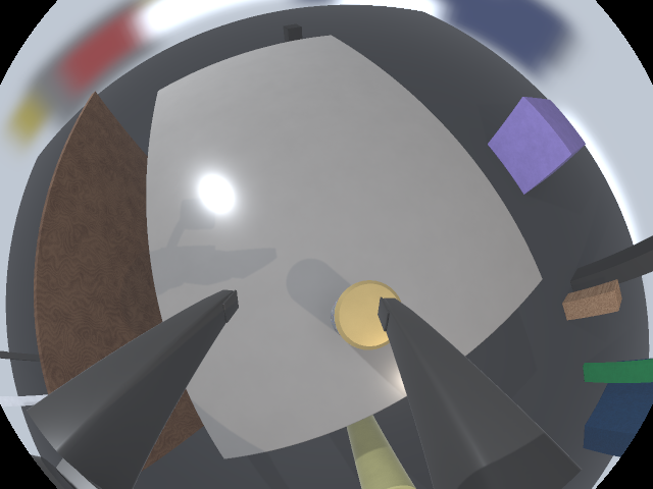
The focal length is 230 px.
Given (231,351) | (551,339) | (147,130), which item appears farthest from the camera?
(147,130)

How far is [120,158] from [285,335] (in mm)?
845

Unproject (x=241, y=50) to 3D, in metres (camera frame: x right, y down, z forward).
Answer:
(-0.917, -2.092, 1.677)

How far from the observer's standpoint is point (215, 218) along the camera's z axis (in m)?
0.36

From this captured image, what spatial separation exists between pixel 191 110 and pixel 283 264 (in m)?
0.52

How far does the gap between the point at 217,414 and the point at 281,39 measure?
9.792 ft

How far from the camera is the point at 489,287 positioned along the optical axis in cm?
32.3

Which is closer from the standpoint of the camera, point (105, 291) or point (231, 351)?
point (231, 351)

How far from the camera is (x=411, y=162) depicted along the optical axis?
0.40 metres

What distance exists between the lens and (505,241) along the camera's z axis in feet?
1.16

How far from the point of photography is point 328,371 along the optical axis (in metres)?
0.28

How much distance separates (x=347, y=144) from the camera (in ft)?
1.35

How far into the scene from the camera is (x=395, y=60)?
5.208ft

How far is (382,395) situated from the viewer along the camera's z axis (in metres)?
0.27

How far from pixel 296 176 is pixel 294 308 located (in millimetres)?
223

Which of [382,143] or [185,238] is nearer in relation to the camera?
[185,238]

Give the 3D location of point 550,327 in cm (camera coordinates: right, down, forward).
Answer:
(137.1, 50.9, 82.8)

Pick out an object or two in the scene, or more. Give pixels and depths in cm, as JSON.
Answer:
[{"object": "can", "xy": [361, 315], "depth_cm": 19.5}]
